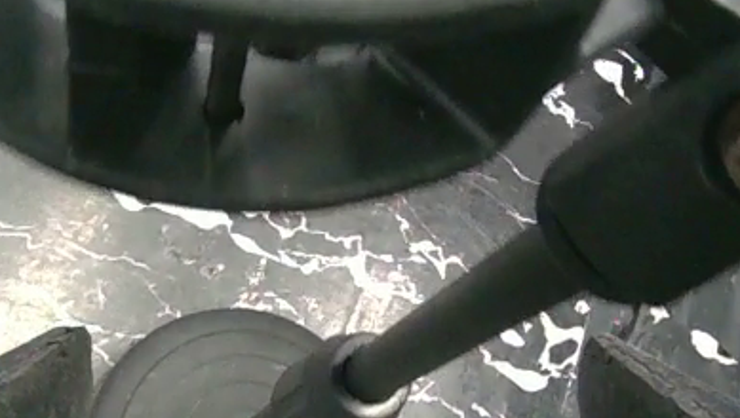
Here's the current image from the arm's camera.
From where the picture was taken, the spot at pixel column 78, row 350 is about 0.146 metres away.
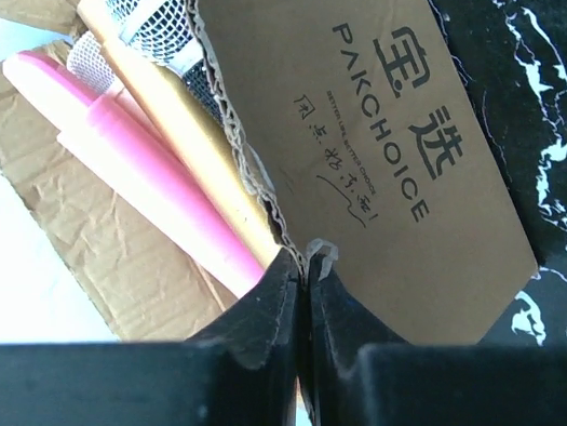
From where the picture was taken, the spot at pixel column 204, row 50 is about 0.145 metres away.
